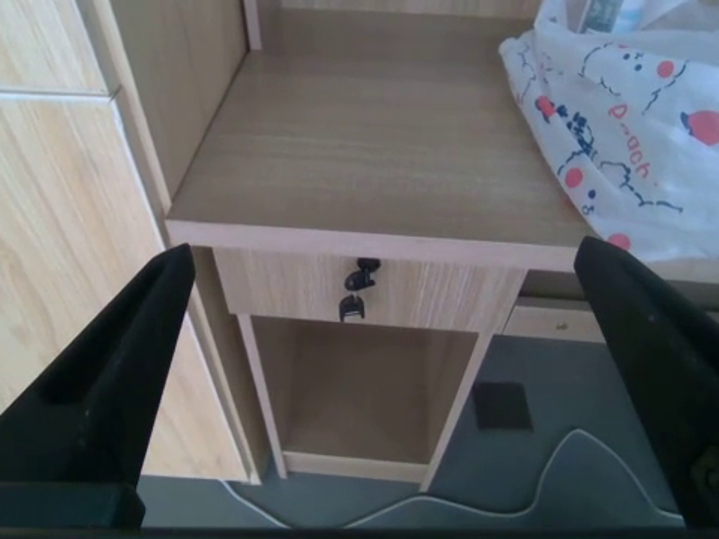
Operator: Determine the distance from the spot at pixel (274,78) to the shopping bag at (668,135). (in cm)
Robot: distance from the spot at pixel (274,78) to the shopping bag at (668,135) is roughly 41 cm
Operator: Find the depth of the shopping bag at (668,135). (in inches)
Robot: Along the camera's viewing axis, the shopping bag at (668,135) is 14 in out.
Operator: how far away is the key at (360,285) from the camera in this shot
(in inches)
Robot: The z-distance from the camera to the key at (360,285) is 18 in.
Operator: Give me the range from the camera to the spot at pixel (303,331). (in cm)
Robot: The z-distance from the camera to the spot at pixel (303,331) is 100 cm.
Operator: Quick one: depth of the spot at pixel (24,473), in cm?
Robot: Along the camera's viewing axis, the spot at pixel (24,473) is 7 cm out.
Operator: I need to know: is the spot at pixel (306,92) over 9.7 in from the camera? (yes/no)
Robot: yes
